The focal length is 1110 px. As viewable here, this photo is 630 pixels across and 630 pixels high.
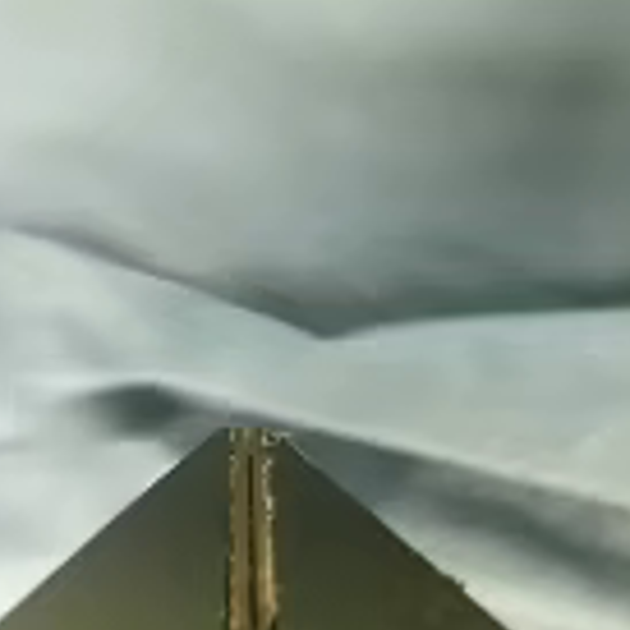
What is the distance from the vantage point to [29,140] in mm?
207

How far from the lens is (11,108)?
20.6cm

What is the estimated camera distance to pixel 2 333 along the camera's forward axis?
216 mm

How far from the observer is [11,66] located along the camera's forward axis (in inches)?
8.08

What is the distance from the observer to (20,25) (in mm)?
204

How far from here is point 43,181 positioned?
20.7 cm
